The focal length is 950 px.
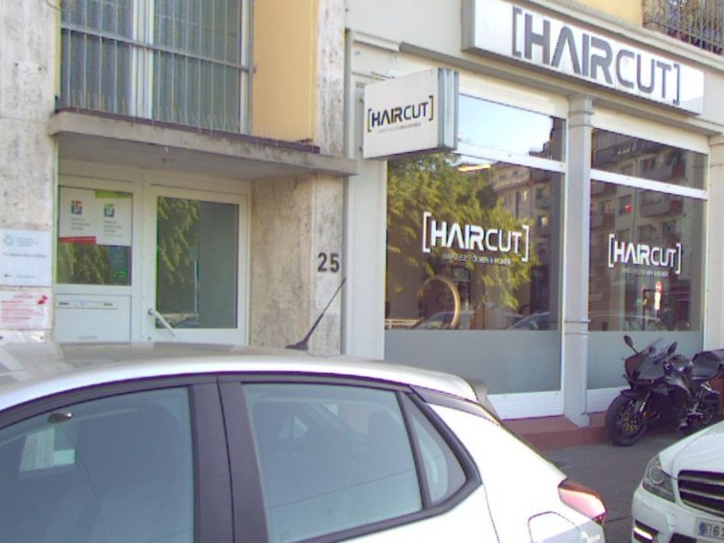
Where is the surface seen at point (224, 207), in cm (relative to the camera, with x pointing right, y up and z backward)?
(-127, 55, -872)

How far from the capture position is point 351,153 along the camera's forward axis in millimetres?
7765

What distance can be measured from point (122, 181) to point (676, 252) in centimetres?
702

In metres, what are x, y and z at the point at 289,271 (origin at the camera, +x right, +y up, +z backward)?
(-0.61, 0.00, -7.97)

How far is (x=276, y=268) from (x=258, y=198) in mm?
657

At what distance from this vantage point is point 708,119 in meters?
11.8

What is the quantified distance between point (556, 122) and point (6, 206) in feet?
20.7

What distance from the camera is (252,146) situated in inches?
279

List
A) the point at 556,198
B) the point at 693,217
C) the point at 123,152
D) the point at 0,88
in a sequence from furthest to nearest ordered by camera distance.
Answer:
the point at 693,217 → the point at 556,198 → the point at 123,152 → the point at 0,88

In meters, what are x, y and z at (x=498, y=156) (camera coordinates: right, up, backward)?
(1.38, 1.13, -9.73)

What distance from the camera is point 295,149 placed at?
7.35m

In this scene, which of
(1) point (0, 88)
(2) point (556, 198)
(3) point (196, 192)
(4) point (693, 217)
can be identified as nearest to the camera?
(1) point (0, 88)

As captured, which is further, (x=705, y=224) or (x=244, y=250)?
(x=705, y=224)

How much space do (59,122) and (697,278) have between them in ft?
29.0

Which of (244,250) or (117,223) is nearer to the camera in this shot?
(117,223)

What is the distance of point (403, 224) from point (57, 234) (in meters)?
8.77

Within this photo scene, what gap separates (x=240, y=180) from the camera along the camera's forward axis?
831 centimetres

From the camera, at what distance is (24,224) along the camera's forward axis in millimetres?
6181

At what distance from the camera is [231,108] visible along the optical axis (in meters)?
8.69

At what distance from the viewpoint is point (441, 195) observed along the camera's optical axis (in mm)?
16005

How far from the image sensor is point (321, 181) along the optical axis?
7.78 metres

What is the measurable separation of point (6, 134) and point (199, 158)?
1.68 meters

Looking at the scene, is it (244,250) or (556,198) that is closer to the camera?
(244,250)
